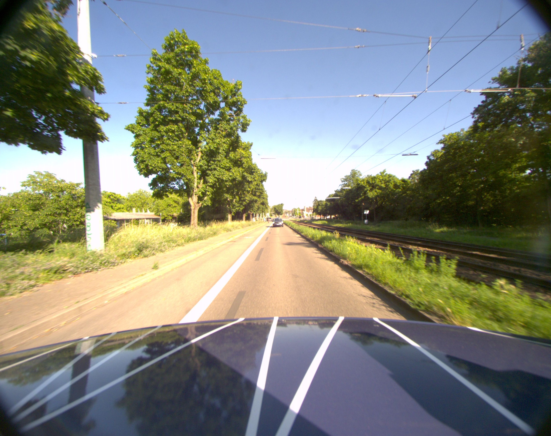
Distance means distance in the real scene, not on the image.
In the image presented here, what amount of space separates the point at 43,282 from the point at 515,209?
37.1 metres

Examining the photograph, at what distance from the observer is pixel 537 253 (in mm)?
7338

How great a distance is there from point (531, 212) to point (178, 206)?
57804mm

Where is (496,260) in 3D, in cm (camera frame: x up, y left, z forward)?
(-155, -859, 755)

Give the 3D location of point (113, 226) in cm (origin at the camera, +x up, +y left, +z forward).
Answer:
(-38, 1018, 1205)

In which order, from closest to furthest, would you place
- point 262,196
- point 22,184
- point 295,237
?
point 295,237, point 22,184, point 262,196

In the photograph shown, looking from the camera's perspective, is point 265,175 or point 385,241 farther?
point 265,175

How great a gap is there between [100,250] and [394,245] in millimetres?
13751

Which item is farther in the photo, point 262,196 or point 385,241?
point 262,196

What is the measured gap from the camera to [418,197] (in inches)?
1371

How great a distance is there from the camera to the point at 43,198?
23296mm

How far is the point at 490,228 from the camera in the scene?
69.9 feet

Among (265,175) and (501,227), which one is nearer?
(501,227)

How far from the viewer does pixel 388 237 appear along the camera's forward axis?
609 inches

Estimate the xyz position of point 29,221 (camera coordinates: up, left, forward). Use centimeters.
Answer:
(-15, 2779, 2172)

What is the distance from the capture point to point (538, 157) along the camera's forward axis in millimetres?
12194

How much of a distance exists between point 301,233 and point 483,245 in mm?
11161

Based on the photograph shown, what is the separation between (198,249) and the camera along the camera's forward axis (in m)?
10.3

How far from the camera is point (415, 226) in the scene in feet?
82.7

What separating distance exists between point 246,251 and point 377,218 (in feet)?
156

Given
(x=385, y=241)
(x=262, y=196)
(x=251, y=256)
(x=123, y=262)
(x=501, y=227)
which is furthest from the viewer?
(x=262, y=196)

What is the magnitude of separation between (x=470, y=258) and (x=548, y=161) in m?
11.7

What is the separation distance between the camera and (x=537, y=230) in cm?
1728
